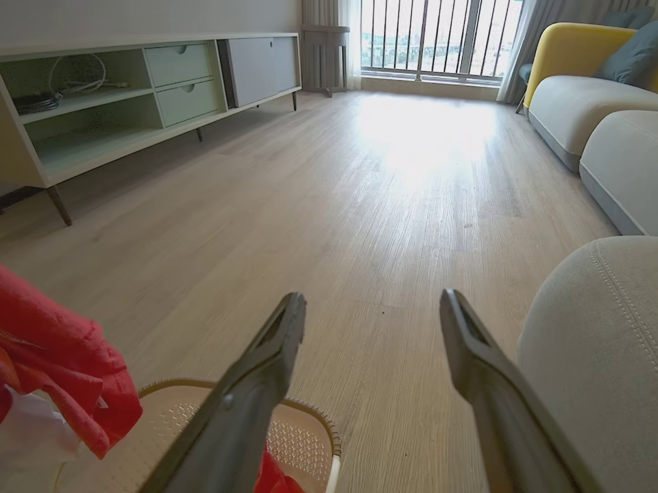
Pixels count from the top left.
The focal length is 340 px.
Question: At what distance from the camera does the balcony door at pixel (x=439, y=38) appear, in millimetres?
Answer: Around 3372 mm.

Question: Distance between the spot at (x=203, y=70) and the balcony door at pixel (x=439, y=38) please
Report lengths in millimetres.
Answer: Around 2794 mm.

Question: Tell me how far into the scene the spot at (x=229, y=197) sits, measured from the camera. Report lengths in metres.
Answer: Around 1.360 m.

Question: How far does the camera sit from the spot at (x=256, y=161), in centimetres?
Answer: Around 170.4 cm.

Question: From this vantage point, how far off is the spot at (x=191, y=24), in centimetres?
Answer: Around 205.9 cm.

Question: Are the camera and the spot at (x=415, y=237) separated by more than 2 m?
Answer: No.

